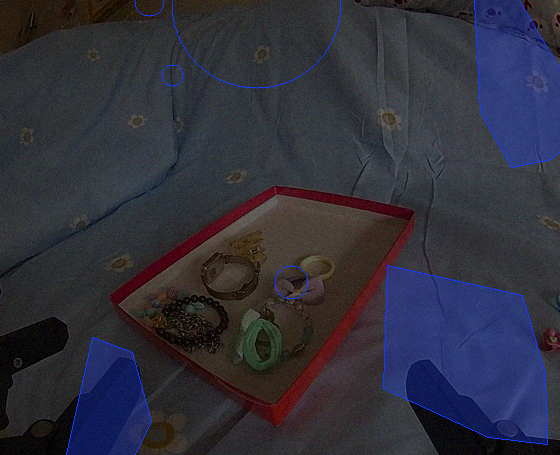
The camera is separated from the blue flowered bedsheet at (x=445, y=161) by 486 mm.
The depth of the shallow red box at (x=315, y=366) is 195 mm.
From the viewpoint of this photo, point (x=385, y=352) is 217 mm away.
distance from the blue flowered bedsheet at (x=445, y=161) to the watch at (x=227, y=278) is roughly 410 mm
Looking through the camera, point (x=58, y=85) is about 621 mm away.
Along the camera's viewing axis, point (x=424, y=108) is 511 mm out.
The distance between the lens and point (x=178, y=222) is 523 mm.
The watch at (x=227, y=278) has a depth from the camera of 328 mm.
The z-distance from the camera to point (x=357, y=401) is 182 mm.
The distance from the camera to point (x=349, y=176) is 546 mm.
